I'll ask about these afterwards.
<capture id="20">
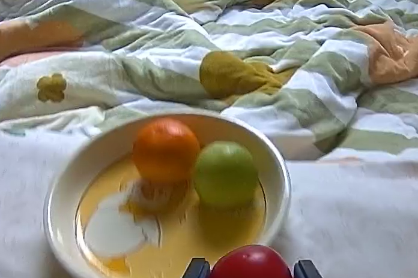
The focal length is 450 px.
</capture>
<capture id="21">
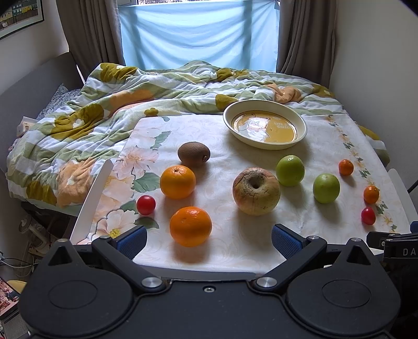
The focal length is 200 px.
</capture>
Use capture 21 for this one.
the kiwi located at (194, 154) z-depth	34.2 centimetres.
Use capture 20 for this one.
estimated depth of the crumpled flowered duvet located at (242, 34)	97.5 centimetres.
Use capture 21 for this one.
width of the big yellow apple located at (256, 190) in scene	6.9 centimetres.
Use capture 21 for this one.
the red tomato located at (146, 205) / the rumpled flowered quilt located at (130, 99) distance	80.8 centimetres.
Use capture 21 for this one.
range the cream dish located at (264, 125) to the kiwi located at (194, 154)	21.0 centimetres.
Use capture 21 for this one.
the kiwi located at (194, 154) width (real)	5.5 centimetres.
